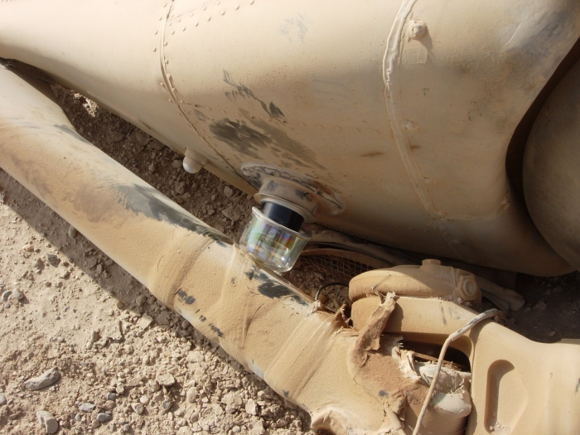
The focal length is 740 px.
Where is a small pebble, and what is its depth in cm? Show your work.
Location: (43, 379)
Opposite edges: (25, 388), (60, 372)
Apparent size = sqrt((60 - 25)^2 + (388 - 372)^2) = 38 px
Actual size: about 5.8 cm
Distance from the camera = focal length * actual size / apparent size = 740 * 5.8 / 38 = 112.9 cm
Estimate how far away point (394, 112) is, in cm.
83.4
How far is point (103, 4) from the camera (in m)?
1.079
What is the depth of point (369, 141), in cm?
88.2
